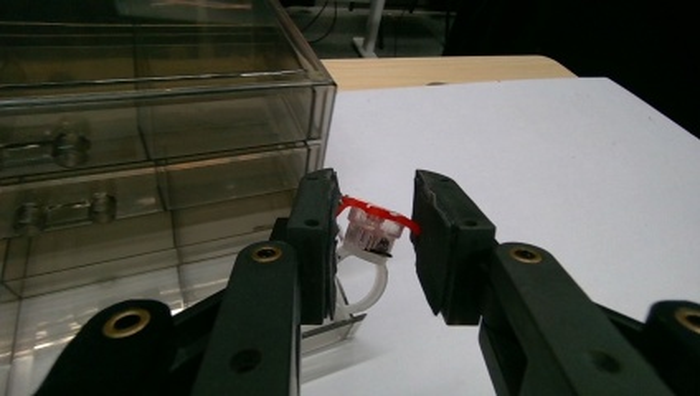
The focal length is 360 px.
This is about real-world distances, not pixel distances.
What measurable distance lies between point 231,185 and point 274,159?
2.6 cm

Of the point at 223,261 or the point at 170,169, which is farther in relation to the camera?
the point at 223,261

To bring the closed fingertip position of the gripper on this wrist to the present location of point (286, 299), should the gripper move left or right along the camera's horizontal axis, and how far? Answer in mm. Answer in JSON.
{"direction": "left", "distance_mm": 21}

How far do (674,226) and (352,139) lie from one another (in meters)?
0.28

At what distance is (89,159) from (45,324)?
0.09 metres

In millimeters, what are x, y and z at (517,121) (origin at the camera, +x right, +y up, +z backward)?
(171, 77, -360)

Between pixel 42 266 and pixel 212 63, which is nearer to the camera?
pixel 42 266

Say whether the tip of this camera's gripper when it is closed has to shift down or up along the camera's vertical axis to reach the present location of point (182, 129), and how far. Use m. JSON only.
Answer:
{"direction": "up", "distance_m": 0.035}

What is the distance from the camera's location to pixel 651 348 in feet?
0.20

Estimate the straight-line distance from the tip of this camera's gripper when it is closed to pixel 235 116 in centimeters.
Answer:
8.3

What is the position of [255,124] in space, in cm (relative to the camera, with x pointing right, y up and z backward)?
(-4.2, 3.3, -16.0)

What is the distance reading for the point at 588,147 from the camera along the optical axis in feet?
1.16

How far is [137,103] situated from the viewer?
13.3 centimetres

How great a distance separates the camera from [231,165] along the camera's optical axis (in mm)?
171

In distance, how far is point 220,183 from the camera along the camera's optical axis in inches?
6.93

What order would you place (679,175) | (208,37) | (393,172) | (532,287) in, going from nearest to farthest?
1. (532,287)
2. (208,37)
3. (393,172)
4. (679,175)

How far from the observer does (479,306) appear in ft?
0.27

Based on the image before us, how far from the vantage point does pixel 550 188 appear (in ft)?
0.98

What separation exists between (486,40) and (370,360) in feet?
4.23

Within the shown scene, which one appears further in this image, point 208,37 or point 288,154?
point 208,37

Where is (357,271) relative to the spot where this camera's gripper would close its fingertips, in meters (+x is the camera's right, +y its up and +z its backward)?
(-0.005, -0.038, -0.102)

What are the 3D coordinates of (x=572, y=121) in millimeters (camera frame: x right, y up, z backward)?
(240, 82, -381)

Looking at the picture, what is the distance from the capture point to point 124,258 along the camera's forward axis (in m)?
0.19

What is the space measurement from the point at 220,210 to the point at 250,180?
0.182ft

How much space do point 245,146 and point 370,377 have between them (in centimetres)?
12.8

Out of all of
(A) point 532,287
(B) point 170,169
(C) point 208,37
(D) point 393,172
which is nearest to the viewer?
(A) point 532,287

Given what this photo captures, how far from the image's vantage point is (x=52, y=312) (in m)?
0.17
